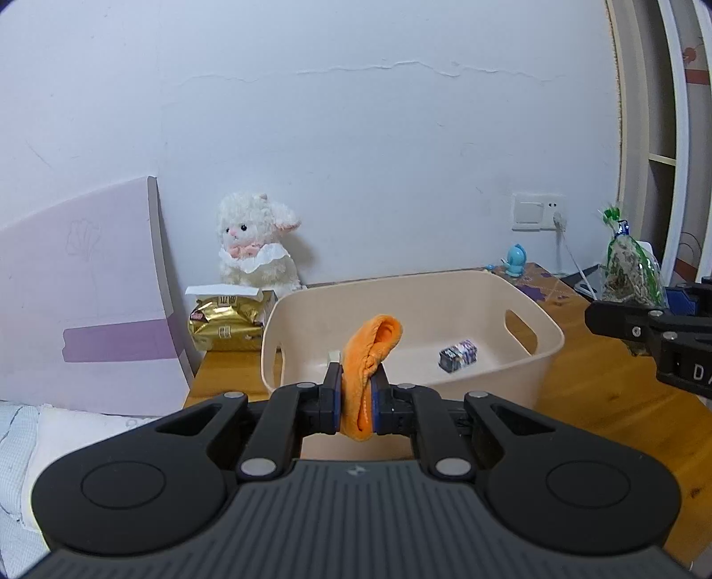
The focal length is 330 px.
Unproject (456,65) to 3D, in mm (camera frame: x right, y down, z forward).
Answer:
(204, -462, 549)

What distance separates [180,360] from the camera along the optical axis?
0.63 m

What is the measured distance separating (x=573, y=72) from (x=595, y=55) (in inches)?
4.73

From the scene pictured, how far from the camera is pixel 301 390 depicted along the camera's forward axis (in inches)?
4.03

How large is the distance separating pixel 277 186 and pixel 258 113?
154 millimetres

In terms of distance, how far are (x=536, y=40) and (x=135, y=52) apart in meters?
0.89

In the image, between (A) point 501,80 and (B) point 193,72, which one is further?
(A) point 501,80

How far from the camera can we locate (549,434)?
0.06 meters

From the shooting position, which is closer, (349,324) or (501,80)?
(349,324)

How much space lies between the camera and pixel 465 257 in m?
0.73

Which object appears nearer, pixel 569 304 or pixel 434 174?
pixel 569 304

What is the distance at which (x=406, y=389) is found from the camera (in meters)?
0.10

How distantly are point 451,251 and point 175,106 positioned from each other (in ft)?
2.21

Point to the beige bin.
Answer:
[541,319]

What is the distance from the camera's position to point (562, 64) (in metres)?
0.55

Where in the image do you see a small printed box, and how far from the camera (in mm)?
[459,354], 414 mm

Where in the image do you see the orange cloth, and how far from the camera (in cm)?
(372, 356), 13.4 cm

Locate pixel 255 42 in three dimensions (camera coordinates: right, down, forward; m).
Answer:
(-0.197, -0.477, 0.489)

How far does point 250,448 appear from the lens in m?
0.07

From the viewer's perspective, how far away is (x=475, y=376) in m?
0.25
